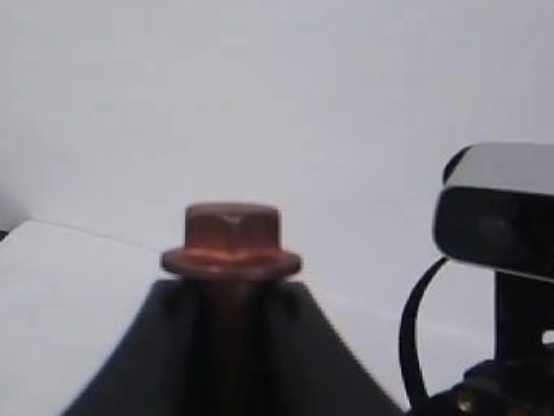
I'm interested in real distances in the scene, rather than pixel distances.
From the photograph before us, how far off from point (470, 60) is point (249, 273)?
1.945ft

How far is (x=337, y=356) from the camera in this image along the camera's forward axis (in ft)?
0.313

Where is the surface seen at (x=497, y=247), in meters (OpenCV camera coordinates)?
(0.053, 0.009, 0.201)

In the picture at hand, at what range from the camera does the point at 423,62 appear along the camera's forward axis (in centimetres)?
67.1

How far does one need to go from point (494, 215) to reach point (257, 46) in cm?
53.3

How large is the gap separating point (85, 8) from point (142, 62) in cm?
7.5

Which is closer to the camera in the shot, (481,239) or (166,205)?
(481,239)

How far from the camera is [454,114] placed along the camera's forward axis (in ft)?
2.239

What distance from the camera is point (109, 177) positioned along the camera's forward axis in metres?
0.806

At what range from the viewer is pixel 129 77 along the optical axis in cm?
75.4

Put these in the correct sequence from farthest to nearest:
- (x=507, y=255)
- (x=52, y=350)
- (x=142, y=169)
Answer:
(x=142, y=169), (x=52, y=350), (x=507, y=255)

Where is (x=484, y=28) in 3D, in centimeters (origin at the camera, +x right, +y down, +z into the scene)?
(16.6, -14.4, 64.7)

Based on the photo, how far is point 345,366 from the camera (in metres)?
0.094

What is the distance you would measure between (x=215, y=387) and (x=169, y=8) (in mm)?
647

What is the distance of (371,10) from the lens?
2.185ft

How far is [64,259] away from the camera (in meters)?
0.799

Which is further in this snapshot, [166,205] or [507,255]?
[166,205]

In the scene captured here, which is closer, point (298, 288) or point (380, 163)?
point (298, 288)

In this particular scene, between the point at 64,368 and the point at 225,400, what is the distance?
0.583 m

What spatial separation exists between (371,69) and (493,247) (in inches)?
19.75

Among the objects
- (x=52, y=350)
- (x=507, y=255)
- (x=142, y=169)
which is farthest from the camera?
(x=142, y=169)

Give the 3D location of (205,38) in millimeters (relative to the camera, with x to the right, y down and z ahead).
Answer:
(-65, -155, 717)

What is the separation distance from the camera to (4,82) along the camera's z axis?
0.798 m
